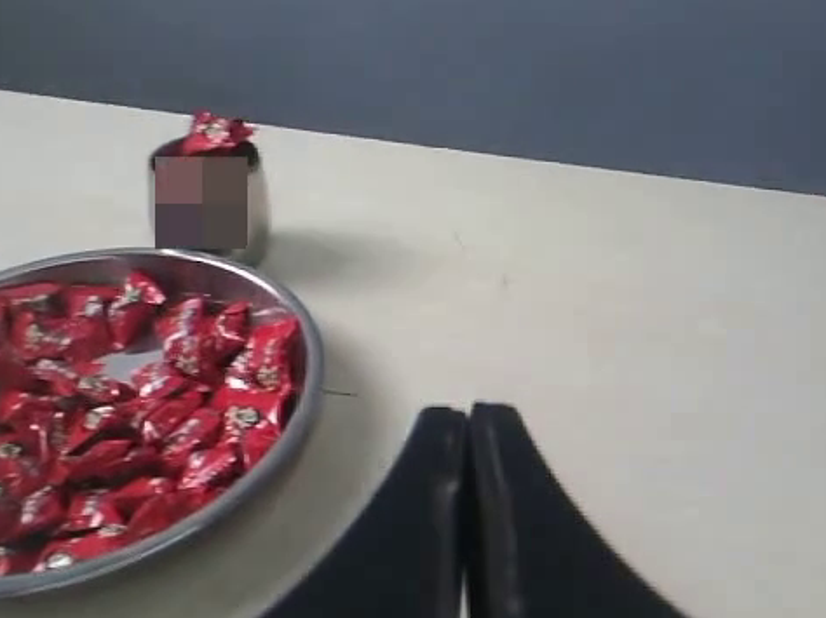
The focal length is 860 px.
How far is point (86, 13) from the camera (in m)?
0.998
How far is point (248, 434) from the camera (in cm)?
41.8
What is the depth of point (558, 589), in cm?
7.3
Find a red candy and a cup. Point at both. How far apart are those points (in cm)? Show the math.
Red candy: pixel (215, 133), depth: about 53.2 cm
Cup: pixel (209, 204), depth: about 51.3 cm
Gap in the image plane: about 4.5 cm
Depth gap = 53.2 - 51.3 = 1.9 cm
Straight-line distance = sqrt(gap in the image plane^2 + depth gap^2) = sqrt(4.5^2 + 1.9^2) = 4.9 cm
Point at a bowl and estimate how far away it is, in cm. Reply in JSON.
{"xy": [190, 272], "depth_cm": 51.2}
